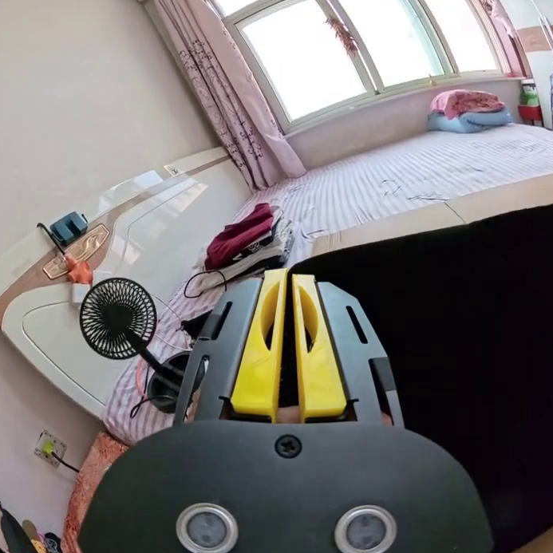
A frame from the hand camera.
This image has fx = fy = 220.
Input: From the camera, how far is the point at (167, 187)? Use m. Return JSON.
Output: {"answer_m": 1.369}
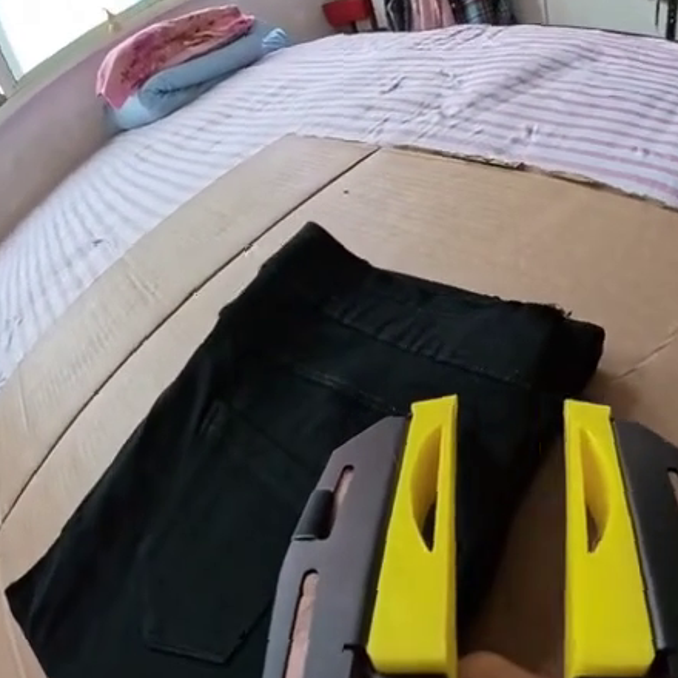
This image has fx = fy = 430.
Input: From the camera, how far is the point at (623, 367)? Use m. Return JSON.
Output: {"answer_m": 0.251}
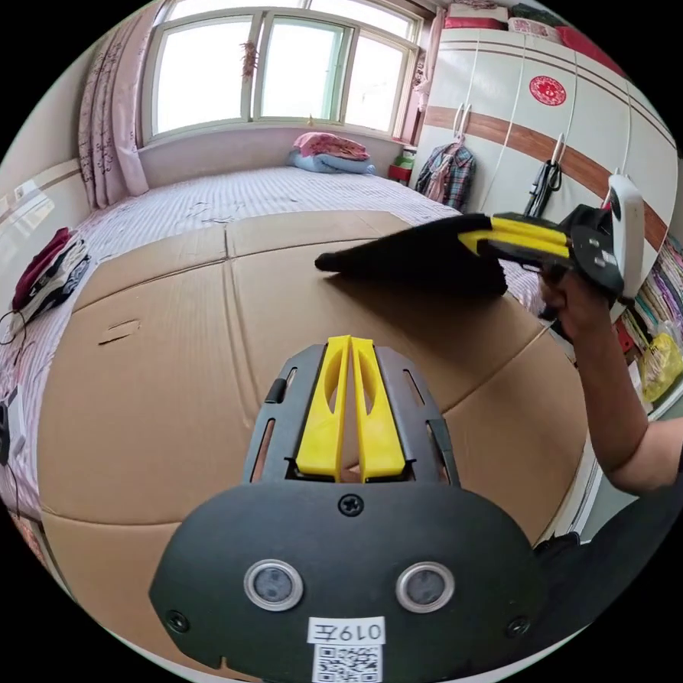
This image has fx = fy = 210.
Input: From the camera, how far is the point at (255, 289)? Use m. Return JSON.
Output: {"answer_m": 0.432}
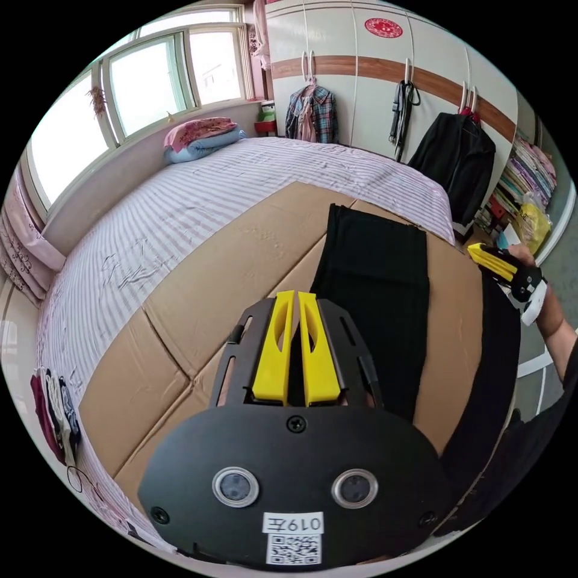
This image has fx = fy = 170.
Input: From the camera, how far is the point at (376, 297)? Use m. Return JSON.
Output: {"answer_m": 0.339}
